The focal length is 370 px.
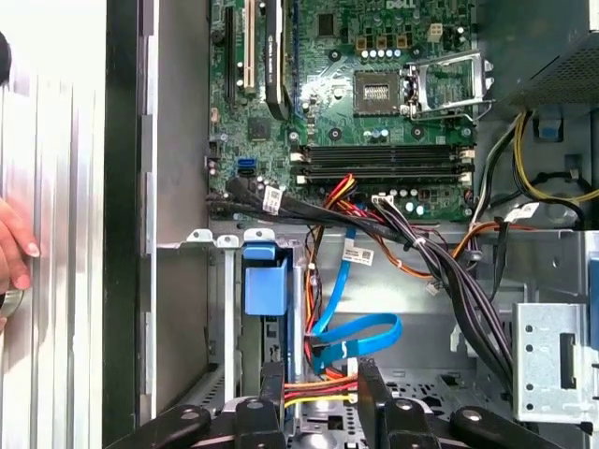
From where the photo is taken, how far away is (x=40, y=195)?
0.39 metres

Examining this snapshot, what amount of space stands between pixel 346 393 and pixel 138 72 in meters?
0.21

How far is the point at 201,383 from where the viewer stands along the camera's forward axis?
0.31m

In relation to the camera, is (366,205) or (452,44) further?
(452,44)

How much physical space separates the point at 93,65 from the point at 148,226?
28.5 centimetres

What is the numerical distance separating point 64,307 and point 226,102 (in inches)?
10.61

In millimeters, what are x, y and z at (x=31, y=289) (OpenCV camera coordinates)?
(-279, 64, 386)

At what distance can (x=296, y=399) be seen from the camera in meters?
0.20

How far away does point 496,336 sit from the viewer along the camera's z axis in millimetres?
232

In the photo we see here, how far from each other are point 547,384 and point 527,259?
8.4 cm

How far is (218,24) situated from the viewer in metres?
0.35

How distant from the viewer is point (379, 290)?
35.4 centimetres

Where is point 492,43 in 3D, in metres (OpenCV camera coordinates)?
(0.162, -0.154, 0.306)

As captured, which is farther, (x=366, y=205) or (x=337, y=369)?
(x=366, y=205)

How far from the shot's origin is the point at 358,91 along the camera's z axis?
34.1cm

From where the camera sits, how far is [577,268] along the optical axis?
0.634 feet

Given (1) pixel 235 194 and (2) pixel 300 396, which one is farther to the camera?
(1) pixel 235 194

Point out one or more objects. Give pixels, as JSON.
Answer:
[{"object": "red-and-yellow wires", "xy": [337, 386]}]
